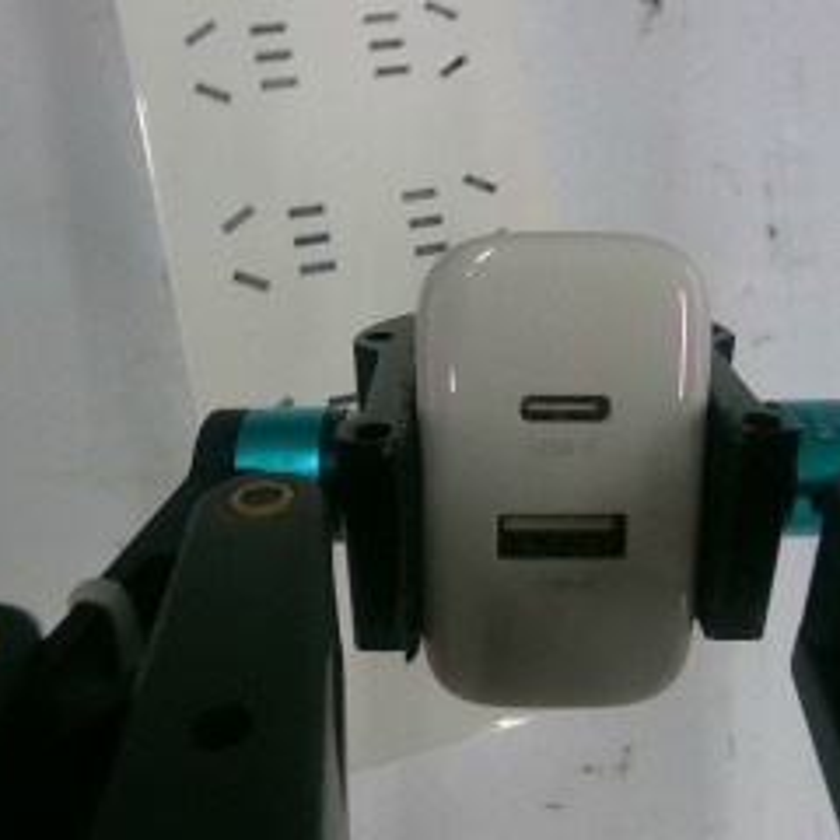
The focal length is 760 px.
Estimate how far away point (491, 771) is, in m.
0.190
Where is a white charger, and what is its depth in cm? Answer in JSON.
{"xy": [565, 323], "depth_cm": 9.1}
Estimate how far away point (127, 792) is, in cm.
4.6
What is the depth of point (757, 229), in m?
0.220
